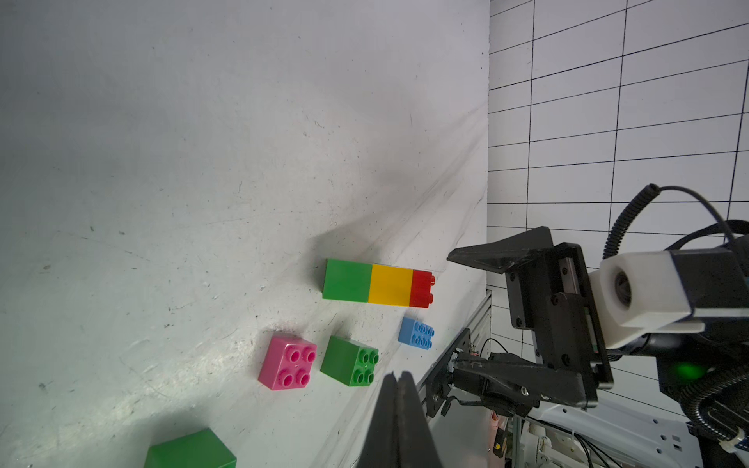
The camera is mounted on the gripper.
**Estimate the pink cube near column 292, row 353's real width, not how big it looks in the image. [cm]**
3.6cm

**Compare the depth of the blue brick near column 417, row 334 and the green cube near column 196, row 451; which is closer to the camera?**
the green cube

